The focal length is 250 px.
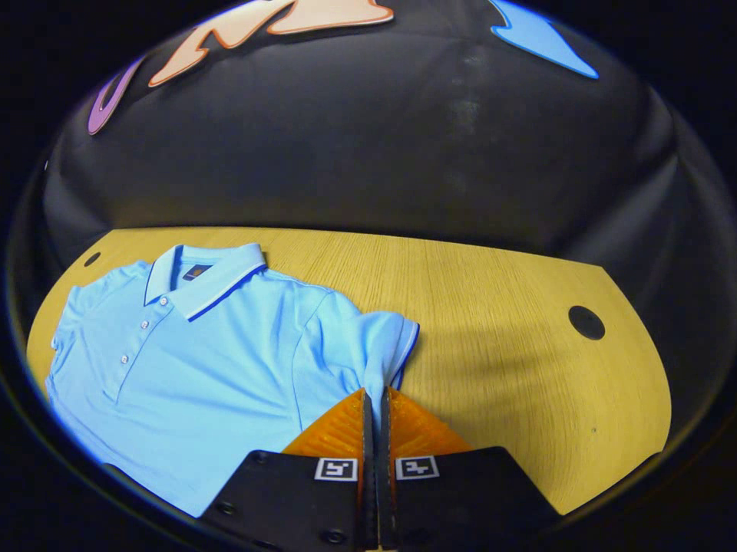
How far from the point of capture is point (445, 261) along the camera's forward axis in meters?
0.274

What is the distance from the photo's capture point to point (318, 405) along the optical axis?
138mm

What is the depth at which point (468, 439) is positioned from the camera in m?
0.110

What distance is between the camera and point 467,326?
7.52 inches

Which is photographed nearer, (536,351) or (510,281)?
(536,351)

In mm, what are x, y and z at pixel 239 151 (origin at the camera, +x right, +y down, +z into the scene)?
(-169, -185, 250)

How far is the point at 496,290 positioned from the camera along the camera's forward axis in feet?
0.758

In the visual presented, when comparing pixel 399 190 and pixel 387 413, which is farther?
pixel 399 190

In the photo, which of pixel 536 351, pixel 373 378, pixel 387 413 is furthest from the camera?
pixel 536 351

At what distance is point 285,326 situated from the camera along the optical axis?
7.61 inches

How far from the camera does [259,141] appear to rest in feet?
0.791

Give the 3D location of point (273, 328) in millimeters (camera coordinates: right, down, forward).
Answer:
(-79, 49, 190)

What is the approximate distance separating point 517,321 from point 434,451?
6.74 inches

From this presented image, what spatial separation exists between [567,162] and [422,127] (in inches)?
7.79

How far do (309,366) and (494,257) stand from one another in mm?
257

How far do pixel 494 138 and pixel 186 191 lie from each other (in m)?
0.444

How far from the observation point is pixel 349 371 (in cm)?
15.6

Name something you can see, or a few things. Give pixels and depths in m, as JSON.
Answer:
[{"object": "light-blue knit polo shirt", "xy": [209, 369], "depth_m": 0.151}, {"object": "wood-grain table", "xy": [516, 322], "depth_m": 0.192}]
